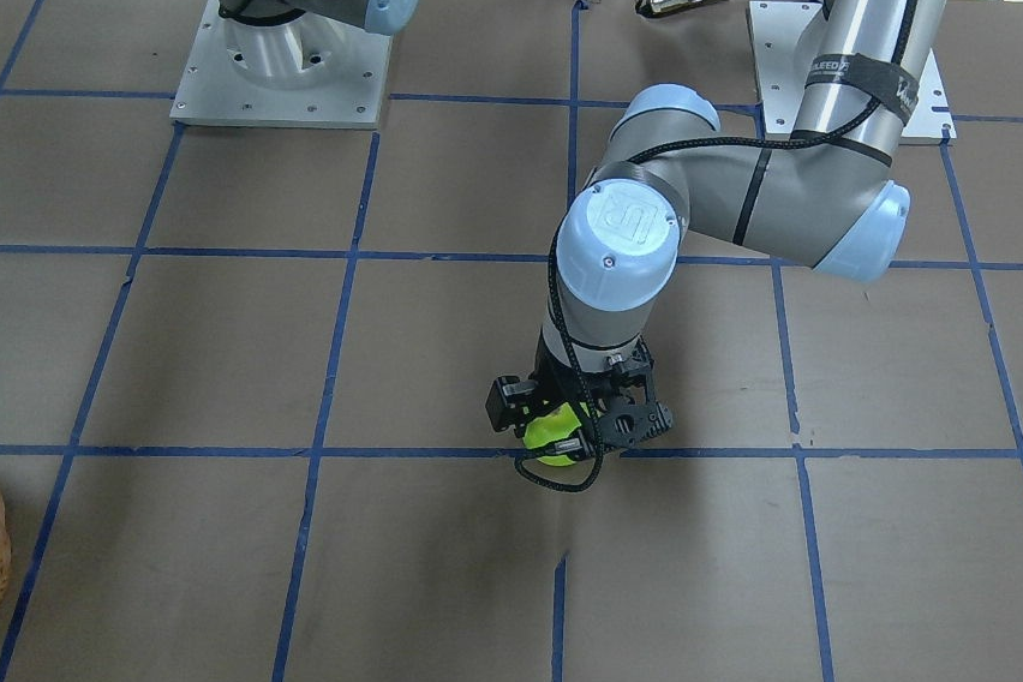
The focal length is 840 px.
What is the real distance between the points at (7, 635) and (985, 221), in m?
1.10
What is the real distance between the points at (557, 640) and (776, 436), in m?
0.30
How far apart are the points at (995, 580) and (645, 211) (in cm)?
53.9
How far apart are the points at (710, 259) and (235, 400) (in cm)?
53.7
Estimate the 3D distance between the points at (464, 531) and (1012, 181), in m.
0.79
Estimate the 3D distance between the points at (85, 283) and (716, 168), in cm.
74.5
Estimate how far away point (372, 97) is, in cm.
106.9
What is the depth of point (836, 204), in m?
0.58
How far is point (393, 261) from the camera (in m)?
0.96
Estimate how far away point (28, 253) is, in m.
0.94
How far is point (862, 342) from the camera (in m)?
0.94
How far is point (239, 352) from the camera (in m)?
0.90
